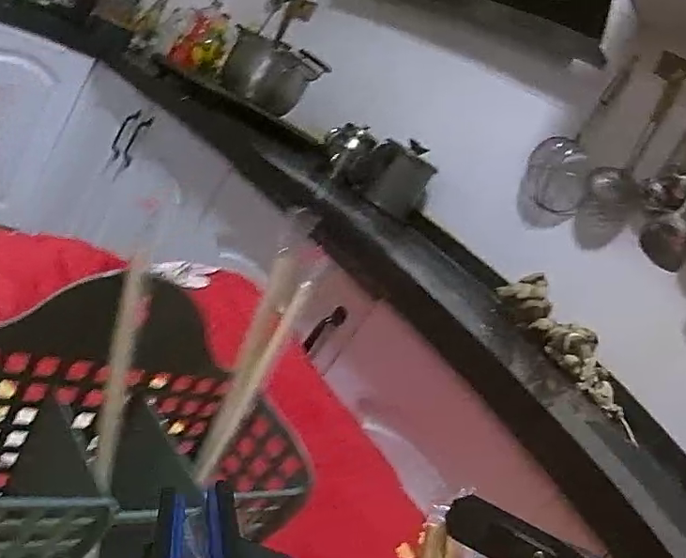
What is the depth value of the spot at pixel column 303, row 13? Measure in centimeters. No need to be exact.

186 cm

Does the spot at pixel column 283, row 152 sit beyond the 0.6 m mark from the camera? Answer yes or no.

yes

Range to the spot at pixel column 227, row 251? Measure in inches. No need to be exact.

36 in

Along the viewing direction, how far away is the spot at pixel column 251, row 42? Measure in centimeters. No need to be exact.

136 cm

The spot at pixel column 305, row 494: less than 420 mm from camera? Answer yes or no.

yes

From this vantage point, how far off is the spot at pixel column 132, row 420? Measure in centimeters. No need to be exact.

26 cm

